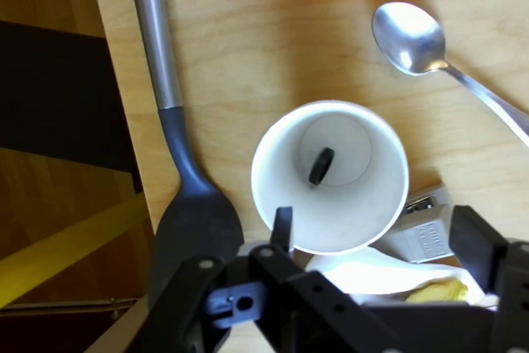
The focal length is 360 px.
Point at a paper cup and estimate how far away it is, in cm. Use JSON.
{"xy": [346, 209], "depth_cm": 25.3}
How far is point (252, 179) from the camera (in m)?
0.203
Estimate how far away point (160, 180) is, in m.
0.334
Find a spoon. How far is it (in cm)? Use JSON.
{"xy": [409, 37], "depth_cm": 26.6}
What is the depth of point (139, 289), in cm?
130.8
